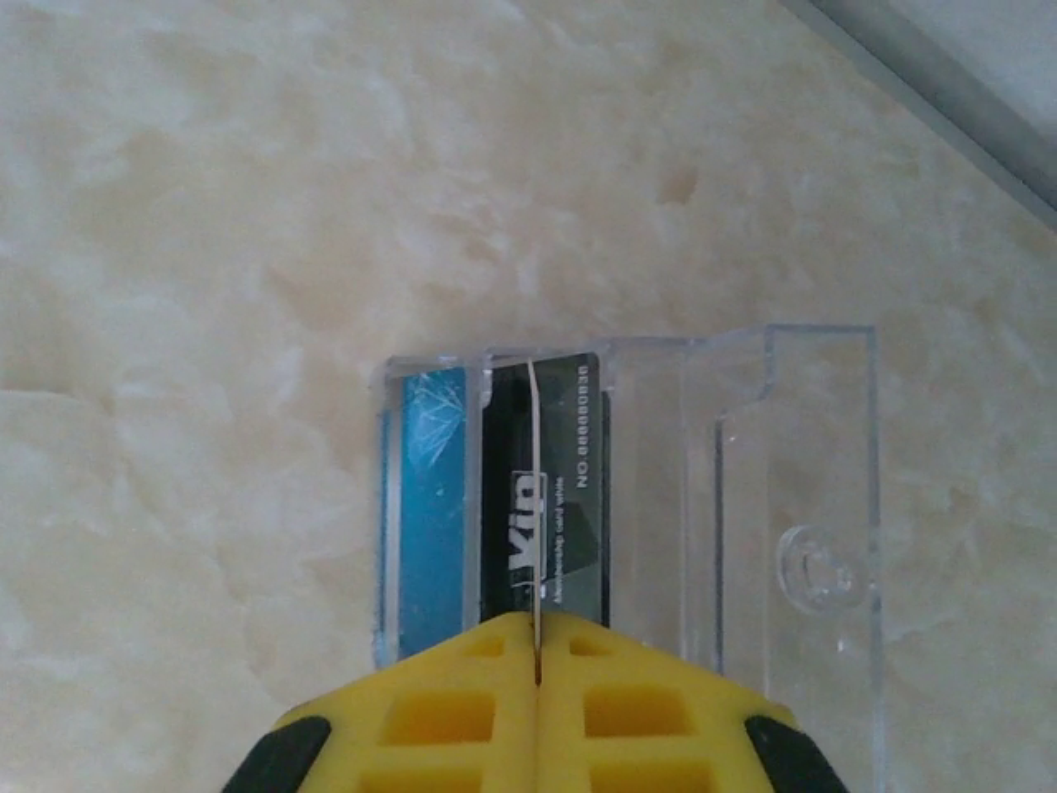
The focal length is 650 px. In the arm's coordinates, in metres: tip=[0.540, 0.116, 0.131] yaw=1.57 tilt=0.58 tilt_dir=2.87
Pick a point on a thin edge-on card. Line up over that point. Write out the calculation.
Thin edge-on card: at (535, 496)
Where the gripper would land: (484, 578)
Gap right in the picture ≈ 0.012 m
Gap up in the picture ≈ 0.020 m
Picture right, in the arm's axes = (cos(yaw), sin(yaw)) = (cos(1.57), sin(1.57)) = (0.001, 1.000)
Picture up, in the arm's axes = (-sin(yaw), cos(yaw)) = (-1.000, 0.001)
Move = gap right × picture right + gap up × picture up = 0.012 × (0.001, 1.000) + 0.020 × (-1.000, 0.001) = (-0.020, 0.012) m
Goal = tip + move = (0.540, 0.116) + (-0.020, 0.012) = (0.520, 0.128) m
Length of the move = √((-0.020)² + 0.012²) = 0.023 m
Lined up to begin with (within 0.02 m)? 0.023 ≥ 0.02, so no
